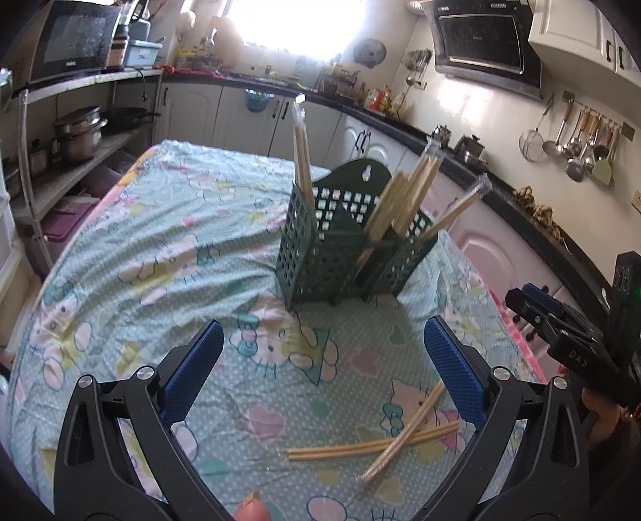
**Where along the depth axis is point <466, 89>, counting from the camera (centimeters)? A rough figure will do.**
I'd estimate 112cm.

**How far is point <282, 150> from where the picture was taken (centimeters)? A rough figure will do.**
Maybe 160cm.

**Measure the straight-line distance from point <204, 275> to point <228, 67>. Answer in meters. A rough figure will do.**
It's about 2.03m.

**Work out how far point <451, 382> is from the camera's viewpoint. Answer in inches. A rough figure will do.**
The depth is 3in.

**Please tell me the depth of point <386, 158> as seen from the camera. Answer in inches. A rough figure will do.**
42in from the camera.

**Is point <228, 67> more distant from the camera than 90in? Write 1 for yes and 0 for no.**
0

